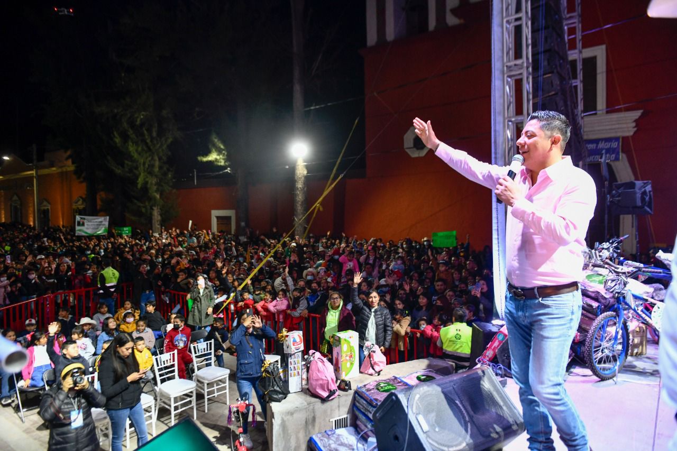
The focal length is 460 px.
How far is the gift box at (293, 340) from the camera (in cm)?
462.5
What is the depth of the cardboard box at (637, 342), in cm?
517.2
